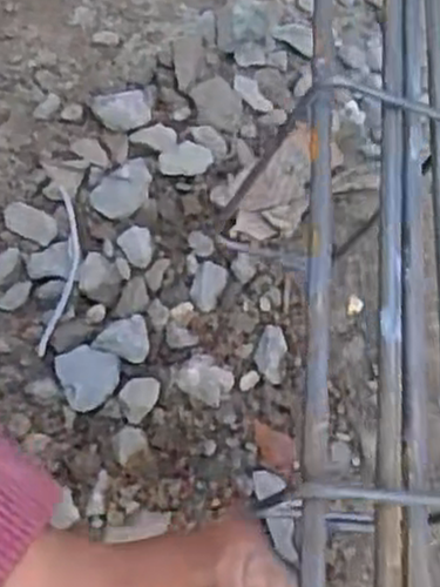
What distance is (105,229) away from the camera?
564mm

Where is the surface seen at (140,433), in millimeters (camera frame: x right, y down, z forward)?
(-49, 82, 533)

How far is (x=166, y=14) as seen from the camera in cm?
59.5

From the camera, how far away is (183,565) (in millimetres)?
296

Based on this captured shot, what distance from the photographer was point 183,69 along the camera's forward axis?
592 mm

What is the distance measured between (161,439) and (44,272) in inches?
5.01

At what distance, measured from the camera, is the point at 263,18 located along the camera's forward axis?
0.60m

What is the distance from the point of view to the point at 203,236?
1.842ft

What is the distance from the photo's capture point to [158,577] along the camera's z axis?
0.959 feet

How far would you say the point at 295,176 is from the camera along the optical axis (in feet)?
1.85

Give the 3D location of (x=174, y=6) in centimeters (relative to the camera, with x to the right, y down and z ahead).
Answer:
(-3.2, -20.5, 59.4)

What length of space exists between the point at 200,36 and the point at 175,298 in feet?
0.63

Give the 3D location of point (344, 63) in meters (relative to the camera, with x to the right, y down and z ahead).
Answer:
(0.091, -0.169, 0.624)

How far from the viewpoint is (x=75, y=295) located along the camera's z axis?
21.70 inches
